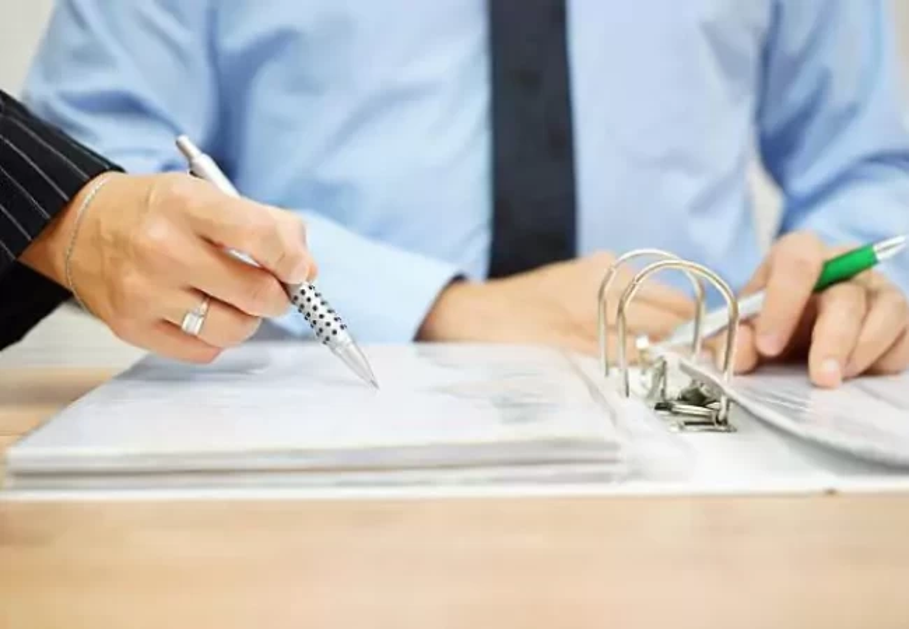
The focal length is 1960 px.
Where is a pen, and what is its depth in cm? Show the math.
Pixel: (297, 292)
Opposite edges: (179, 139), (378, 387)
Size in pixels = √((378 - 179)² + (387 - 139)²) = 318 px
Actual size ≈ 12.9 cm
Depth = focal length · actual size / size in pixels = 1960 · 12.9 / 318 = 79.5 cm
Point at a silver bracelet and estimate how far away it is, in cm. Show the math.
Pixel: (76, 234)
Opposite edges: (76, 302), (102, 175)
Size in pixels = √((102 - 76)² + (302 - 175)²) = 130 px
Actual size ≈ 5.3 cm
Depth = focal length · actual size / size in pixels = 1960 · 5.3 / 130 = 79.9 cm
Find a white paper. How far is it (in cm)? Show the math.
Pixel: (332, 414)
Opposite edges: (9, 452), (604, 401)
Size in pixels = √((604 - 9)² + (452 - 401)²) = 597 px
Actual size ≈ 21.7 cm
Depth = focal length · actual size / size in pixels = 1960 · 21.7 / 597 = 71.2 cm
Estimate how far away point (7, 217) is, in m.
0.801
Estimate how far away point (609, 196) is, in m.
1.105
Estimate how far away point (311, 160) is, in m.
1.096
